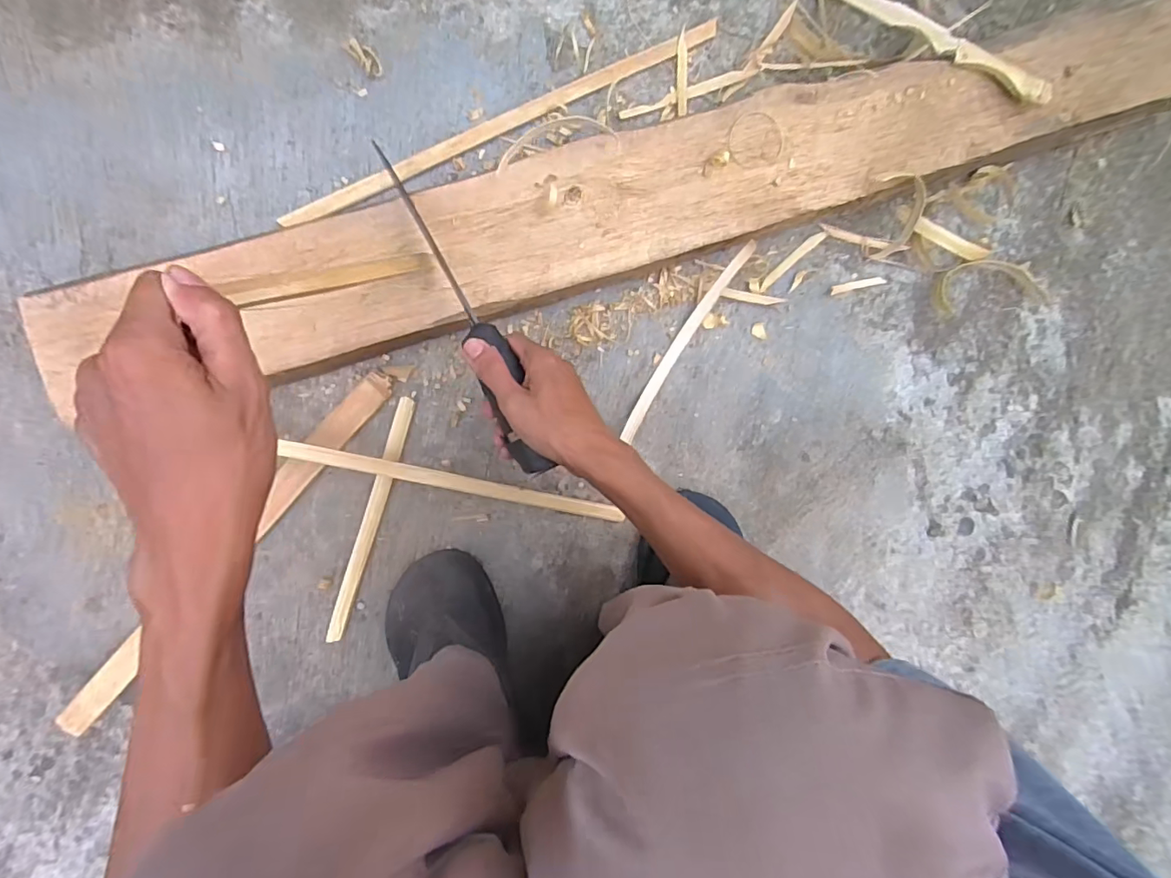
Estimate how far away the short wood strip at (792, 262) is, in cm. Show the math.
Endpoints: (759, 290), (824, 232)
Physical size ~ 9.0 cm
Apparent size = sqrt((824 - 759)**2 + (290 - 232)**2) = 87 px
Focal length ~ 530 px
Distance = focal length * physical size / apparent size = 530 * 9.0 / 87 = 54.8 cm
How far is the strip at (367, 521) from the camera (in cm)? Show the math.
Endpoints: (409, 397), (333, 642)
Physical size ~ 25.2 cm
Apparent size = sqrt((409 - 333)**2 + (642 - 397)**2) = 257 px
Distance = focal length * physical size / apparent size = 530 * 25.2 / 257 = 52.0 cm
